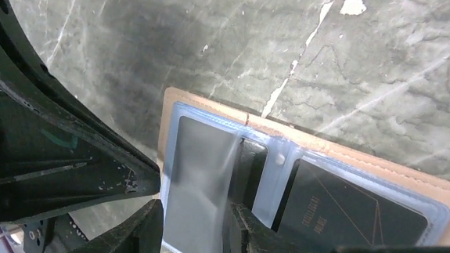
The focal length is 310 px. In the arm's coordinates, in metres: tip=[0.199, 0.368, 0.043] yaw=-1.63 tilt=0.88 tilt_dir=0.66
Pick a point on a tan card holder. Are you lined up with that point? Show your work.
Tan card holder: at (426, 186)
Spot straight below the gripper: (226, 192)
Offset right in the image ≈ 0.086 m
Offset up in the image ≈ 0.018 m
Image right, in the arm's axes = (cos(yaw), sin(yaw)) = (cos(-1.63), sin(-1.63)) = (-0.059, -0.998)
Image up, in the arm's axes = (-sin(yaw), cos(yaw)) = (0.998, -0.059)
Move = offset right * image right + offset up * image up = 0.086 * (-0.059, -0.998) + 0.018 * (0.998, -0.059) = (0.013, -0.087) m
Target = tip + move = (0.199, 0.368) + (0.013, -0.087) = (0.212, 0.281) m
Length of the move = sqrt(0.013^2 + (-0.087)^2) = 0.088 m
Lined up (within 0.02 m)? 0.088 >= 0.02, so no
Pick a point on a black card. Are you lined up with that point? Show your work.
Black card: at (329, 211)
Spot straight below the gripper: (226, 192)
Offset right in the image ≈ 0.053 m
Offset up in the image ≈ 0.001 m
Image right, in the arm's axes = (cos(yaw), sin(yaw)) = (cos(-1.63), sin(-1.63)) = (-0.059, -0.998)
Image up, in the arm's axes = (-sin(yaw), cos(yaw)) = (0.998, -0.059)
Move = offset right * image right + offset up * image up = 0.053 * (-0.059, -0.998) + 0.001 * (0.998, -0.059) = (-0.002, -0.053) m
Target = tip + move = (0.199, 0.368) + (-0.002, -0.053) = (0.197, 0.315) m
Length of the move = sqrt((-0.002)^2 + (-0.053)^2) = 0.053 m
Lined up (within 0.02 m)? 0.053 >= 0.02, so no
